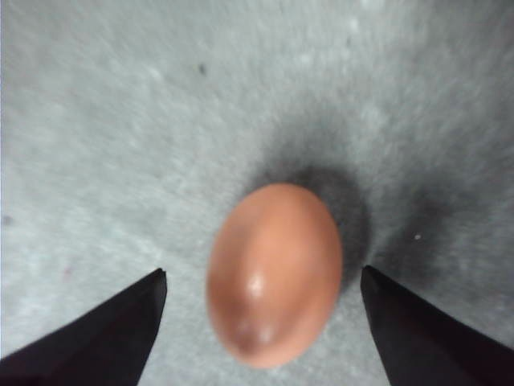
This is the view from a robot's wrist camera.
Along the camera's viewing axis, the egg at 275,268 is 10.3 centimeters out.
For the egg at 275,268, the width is 4.1 centimeters.
